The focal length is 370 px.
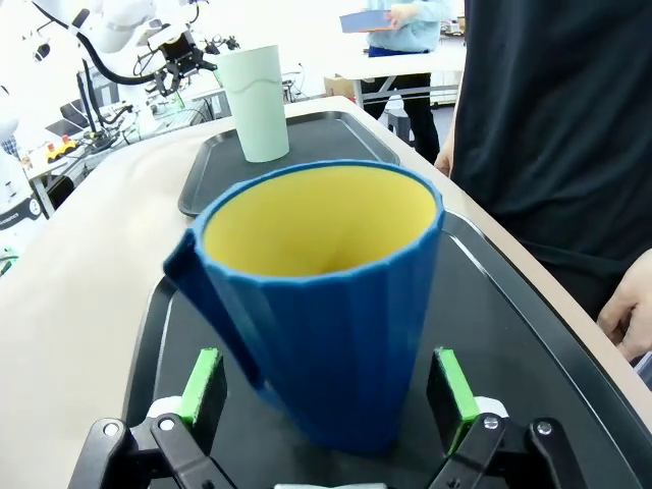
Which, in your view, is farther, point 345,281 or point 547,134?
point 547,134

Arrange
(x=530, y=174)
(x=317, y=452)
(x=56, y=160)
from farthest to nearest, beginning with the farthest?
(x=56, y=160) → (x=530, y=174) → (x=317, y=452)

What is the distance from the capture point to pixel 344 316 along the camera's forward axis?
0.091 meters

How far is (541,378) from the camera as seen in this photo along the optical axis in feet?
0.583

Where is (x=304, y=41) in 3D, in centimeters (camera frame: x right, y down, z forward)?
(-26.2, -246.1, 379.1)

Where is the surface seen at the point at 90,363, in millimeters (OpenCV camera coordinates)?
(-179, 83, 229)

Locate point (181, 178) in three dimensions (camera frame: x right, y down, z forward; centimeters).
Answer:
(-21.7, -11.2, 51.8)

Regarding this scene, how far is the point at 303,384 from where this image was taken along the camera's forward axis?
0.116 metres

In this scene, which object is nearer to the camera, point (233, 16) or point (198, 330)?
point (198, 330)

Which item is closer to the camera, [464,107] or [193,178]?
[464,107]

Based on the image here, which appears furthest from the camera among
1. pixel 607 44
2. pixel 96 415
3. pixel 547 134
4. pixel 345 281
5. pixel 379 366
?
pixel 547 134

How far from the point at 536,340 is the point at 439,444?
0.094 meters

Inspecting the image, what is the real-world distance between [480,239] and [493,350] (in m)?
0.105

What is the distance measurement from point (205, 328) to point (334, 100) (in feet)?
2.293

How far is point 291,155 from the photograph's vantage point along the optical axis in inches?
19.99

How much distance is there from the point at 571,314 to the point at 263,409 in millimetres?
209

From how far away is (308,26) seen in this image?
368.4 cm

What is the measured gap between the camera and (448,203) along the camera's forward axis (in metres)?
0.351

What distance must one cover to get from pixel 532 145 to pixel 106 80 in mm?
2657

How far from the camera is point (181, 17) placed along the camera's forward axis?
0.582 metres

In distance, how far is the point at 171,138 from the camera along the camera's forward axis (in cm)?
75.6

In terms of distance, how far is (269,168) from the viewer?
18.97 inches

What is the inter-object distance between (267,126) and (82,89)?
196.6 centimetres
